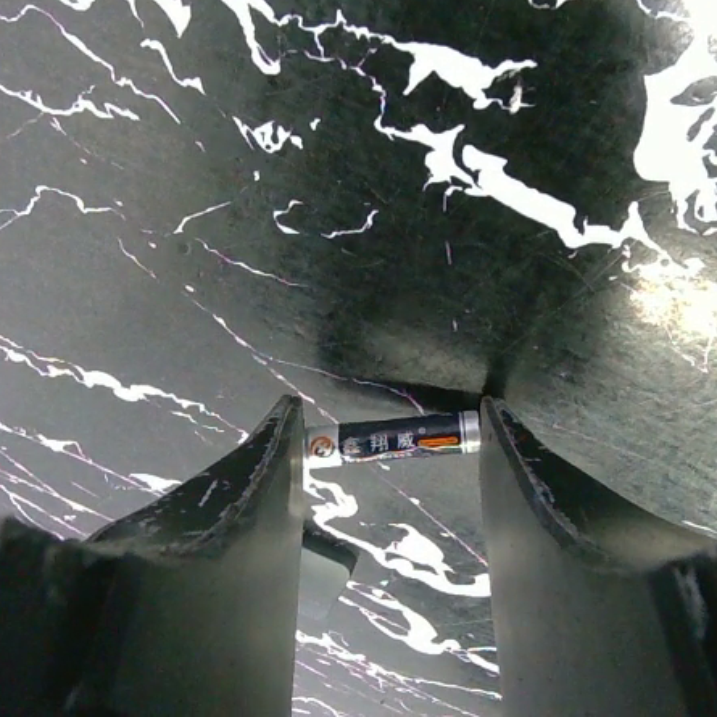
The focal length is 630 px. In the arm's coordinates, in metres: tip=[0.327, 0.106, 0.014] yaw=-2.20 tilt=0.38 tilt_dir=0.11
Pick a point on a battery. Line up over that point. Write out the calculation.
Battery: pixel (442, 434)
Spot straight below the gripper: (400, 419)
Gap right in the image ≈ 0.011 m
Gap up in the image ≈ -0.001 m
Image right, in the arm's axes = (cos(yaw), sin(yaw)) = (cos(-2.20), sin(-2.20)) = (-0.589, -0.808)
Image up, in the arm's axes = (-sin(yaw), cos(yaw)) = (0.808, -0.589)
Move = gap right * image right + gap up * image up = 0.011 * (-0.589, -0.808) + (-0.001) * (0.808, -0.589) = (-0.007, -0.008) m
Target = tip + move = (0.327, 0.106) + (-0.007, -0.008) = (0.320, 0.098) m
Distance to move = sqrt((-0.007)^2 + (-0.008)^2) = 0.011 m
Lined up already (within 0.02 m)? 0.011 < 0.02, so yes
